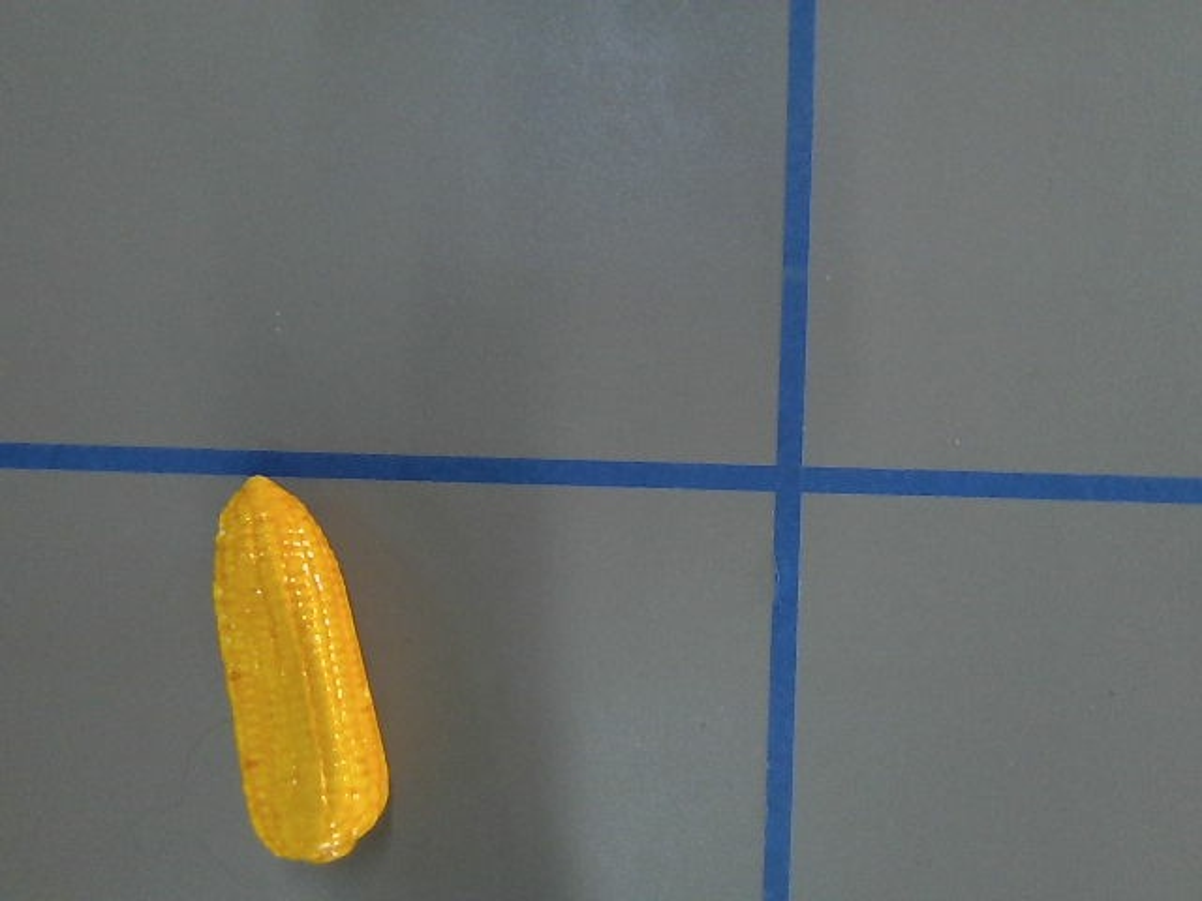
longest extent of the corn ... 14 cm
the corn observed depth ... 30 cm
